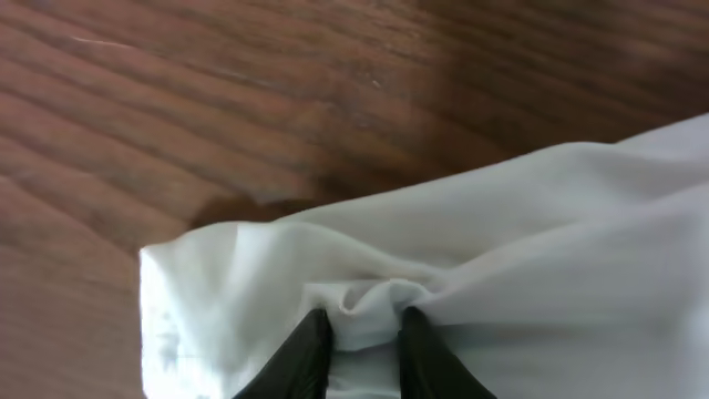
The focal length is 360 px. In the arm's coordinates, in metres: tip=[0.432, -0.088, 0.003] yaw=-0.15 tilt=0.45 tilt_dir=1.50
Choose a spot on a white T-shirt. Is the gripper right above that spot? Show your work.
White T-shirt: at (532, 244)
Where the gripper would land: (354, 323)
Offset right in the picture ≈ 0.048 m
Offset up in the picture ≈ 0.022 m
Picture right, in the arm's axes = (cos(yaw), sin(yaw)) = (cos(-0.15), sin(-0.15)) = (0.989, -0.149)
Picture up, in the arm's axes = (-sin(yaw), cos(yaw)) = (0.149, 0.989)
Move = offset right × picture right + offset up × picture up = 0.048 × (0.989, -0.149) + 0.022 × (0.149, 0.989) = (0.051, 0.015) m
Target = tip + move = (0.432, -0.088) + (0.051, 0.015) = (0.483, -0.073) m
Distance to move = √(0.051² + 0.015²) = 0.053 m
Lined up (within 0.02 m)? 0.053 ≥ 0.02, so no
